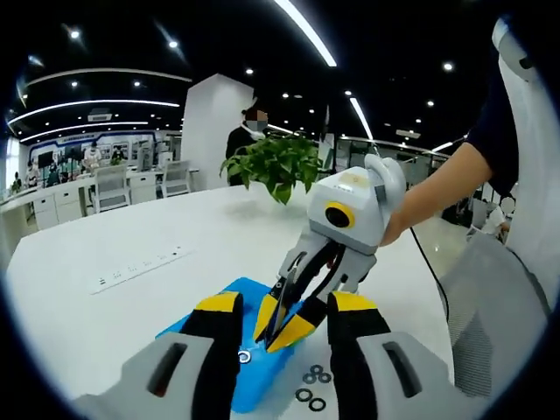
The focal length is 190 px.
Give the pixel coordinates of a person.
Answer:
(248, 137)

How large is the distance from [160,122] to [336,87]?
5.22 meters

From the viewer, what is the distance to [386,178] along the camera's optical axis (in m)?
0.13

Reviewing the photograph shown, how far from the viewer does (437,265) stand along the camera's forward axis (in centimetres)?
185.9

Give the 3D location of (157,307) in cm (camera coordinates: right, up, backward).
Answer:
(-20.4, -15.7, -21.5)

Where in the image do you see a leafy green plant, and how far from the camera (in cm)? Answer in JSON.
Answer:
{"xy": [277, 164], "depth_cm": 63.7}

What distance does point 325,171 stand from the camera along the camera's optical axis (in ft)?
6.57

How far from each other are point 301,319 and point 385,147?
6209 mm

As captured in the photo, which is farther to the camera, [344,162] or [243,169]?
[344,162]

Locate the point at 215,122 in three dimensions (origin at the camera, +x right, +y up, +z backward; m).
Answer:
(-1.196, 1.543, -2.837)

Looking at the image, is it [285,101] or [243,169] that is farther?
[285,101]

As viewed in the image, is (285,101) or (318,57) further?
(285,101)

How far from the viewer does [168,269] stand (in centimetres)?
32.0

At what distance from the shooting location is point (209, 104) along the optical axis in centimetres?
272.7

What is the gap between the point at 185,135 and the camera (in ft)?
10.22

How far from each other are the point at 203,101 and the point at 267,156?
10.393ft

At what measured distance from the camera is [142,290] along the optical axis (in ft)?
0.78

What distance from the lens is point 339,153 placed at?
531.6 cm

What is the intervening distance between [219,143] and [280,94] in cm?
213.2
